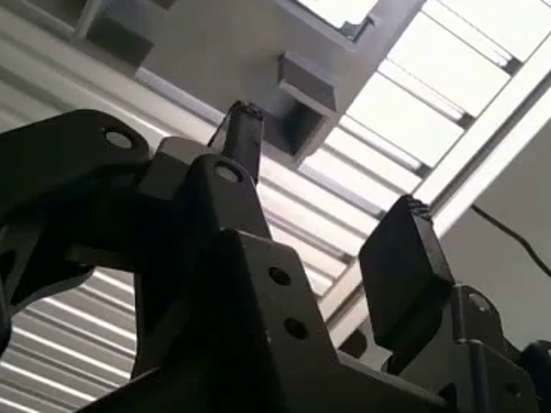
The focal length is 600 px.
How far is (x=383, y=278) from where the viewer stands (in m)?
0.138

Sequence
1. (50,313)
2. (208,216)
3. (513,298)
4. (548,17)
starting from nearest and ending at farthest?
(208,216) → (548,17) → (50,313) → (513,298)

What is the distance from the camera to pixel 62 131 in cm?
10.1

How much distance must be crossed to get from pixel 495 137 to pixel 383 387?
1.002 feet

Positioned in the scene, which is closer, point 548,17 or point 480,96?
point 548,17

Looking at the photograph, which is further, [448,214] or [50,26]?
[448,214]

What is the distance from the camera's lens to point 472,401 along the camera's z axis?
0.272 feet

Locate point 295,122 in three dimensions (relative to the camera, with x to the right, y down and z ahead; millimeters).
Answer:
(11, -47, 331)

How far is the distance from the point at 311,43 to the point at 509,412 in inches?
10.23

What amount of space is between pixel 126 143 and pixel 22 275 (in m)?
0.029

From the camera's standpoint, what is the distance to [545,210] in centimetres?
135.2

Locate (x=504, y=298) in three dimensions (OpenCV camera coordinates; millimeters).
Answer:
(586, 234, 1507)

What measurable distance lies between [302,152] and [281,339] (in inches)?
9.28

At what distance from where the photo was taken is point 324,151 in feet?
1.173

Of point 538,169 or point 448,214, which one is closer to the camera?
point 448,214

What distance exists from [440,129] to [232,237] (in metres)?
0.283

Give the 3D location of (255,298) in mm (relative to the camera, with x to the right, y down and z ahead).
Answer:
(-2, 12, 79)

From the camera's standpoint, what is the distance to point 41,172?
9.1cm

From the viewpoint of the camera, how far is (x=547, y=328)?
156.4 cm

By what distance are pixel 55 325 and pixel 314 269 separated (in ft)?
0.633

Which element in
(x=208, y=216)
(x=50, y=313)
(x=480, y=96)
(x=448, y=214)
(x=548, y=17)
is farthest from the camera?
(x=50, y=313)

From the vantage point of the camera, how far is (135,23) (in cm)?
31.2

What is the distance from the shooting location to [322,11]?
0.964 feet
